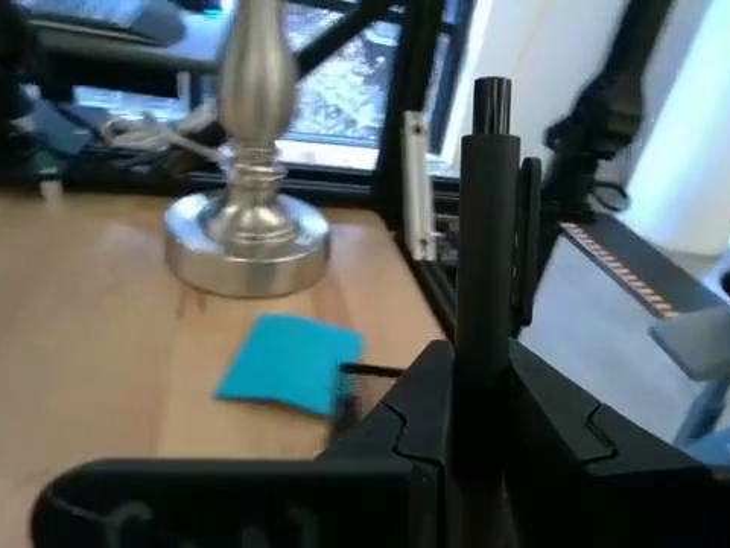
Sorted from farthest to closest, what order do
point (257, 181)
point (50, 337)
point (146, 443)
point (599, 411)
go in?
point (257, 181), point (50, 337), point (146, 443), point (599, 411)

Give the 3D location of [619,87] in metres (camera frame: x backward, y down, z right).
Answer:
(-0.518, -0.207, 0.282)

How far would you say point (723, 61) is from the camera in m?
2.20

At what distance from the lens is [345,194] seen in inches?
21.33

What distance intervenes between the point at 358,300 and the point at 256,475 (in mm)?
363

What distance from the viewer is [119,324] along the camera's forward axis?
0.33m

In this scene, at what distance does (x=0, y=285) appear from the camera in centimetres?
34.7

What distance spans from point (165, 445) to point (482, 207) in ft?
0.77

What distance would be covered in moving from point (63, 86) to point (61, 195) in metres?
0.35

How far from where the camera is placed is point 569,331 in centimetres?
161.7

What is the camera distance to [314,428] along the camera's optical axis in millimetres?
282

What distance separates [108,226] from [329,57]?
240mm

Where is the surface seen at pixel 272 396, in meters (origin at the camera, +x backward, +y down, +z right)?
(-0.288, 0.070, -0.052)

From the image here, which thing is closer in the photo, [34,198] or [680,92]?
[34,198]

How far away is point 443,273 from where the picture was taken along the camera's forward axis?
46.5 cm

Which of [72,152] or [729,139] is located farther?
[729,139]

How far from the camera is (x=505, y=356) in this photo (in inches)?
3.49

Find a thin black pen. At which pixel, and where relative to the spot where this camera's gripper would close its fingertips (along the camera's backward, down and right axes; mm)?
[490, 215], offset (21, -31, 1)
